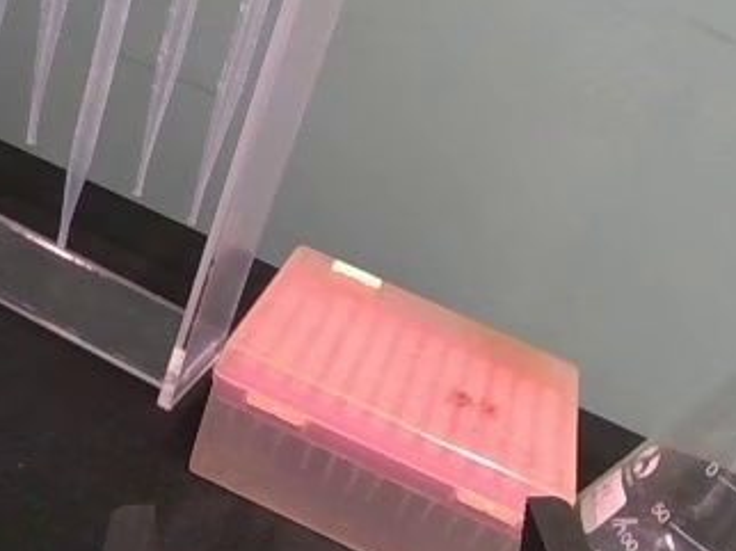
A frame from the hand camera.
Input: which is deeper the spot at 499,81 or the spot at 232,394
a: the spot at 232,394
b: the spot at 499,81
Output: b
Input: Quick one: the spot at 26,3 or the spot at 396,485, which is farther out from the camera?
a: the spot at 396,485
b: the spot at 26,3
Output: b
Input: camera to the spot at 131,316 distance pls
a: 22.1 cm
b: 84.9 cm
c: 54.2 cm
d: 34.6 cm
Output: d
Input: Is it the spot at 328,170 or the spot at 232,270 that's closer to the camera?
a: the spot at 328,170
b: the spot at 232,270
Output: b
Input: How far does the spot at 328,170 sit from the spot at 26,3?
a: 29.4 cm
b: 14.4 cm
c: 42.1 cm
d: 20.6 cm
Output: a
